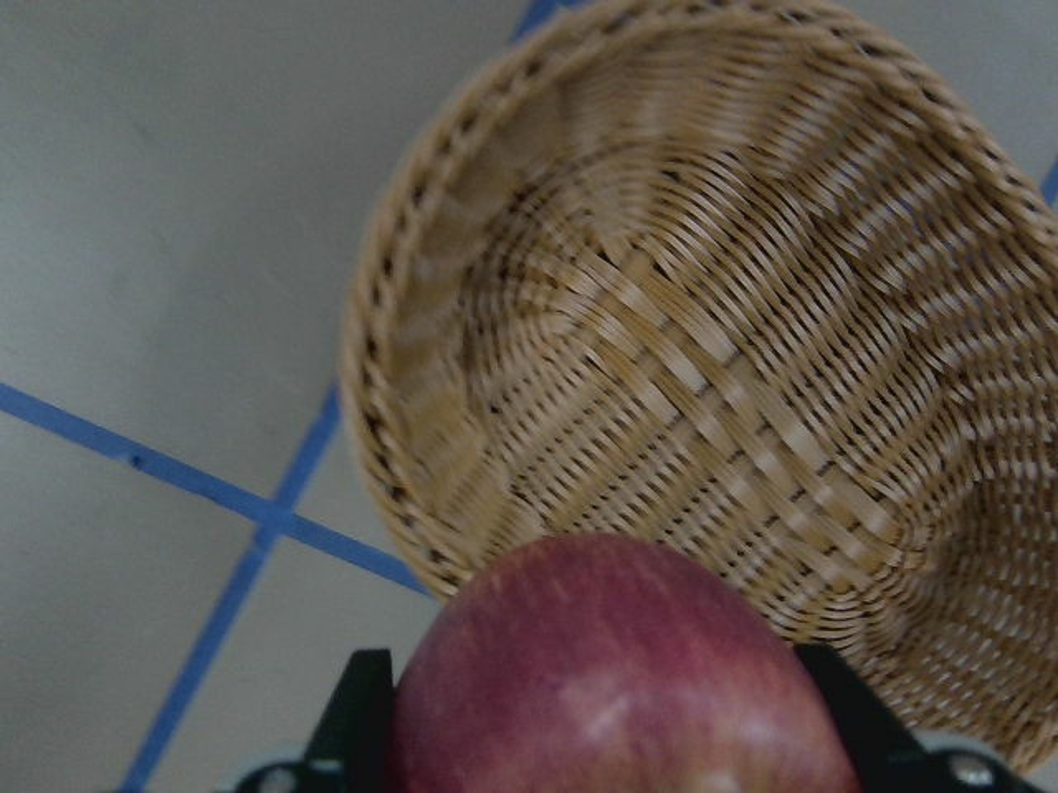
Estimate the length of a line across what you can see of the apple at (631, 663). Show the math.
Physical span ~ 6.8 cm
Endpoints: (409, 663), (799, 663)
Span in pixels = 799 - 409 = 390 px
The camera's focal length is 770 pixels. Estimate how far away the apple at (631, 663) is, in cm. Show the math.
Depth = focal length * physical span / span in pixels = 770 * 6.8 / 390 = 13.4 cm
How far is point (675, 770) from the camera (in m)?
0.12
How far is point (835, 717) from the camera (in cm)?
12.5
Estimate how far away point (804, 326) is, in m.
0.32
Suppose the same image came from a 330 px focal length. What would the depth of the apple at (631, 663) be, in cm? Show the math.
Depth = focal length * physical span / span in pixels = 330 * 6.8 / 390 = 5.8 cm
